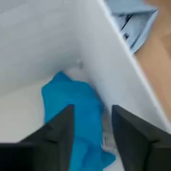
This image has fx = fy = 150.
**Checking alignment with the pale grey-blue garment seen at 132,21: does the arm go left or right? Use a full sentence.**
Measured against the claw, the pale grey-blue garment seen at 132,21 lies right.

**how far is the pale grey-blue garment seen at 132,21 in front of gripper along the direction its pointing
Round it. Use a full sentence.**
Depth-wise, along the approach, the pale grey-blue garment seen at 132,21 lies in front of the fingers by 10 in.

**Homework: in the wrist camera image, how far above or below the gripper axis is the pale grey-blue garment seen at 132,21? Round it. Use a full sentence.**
The up/down move of the end effector in its own frame that lines it up with the pale grey-blue garment seen at 132,21 is 3 in up.

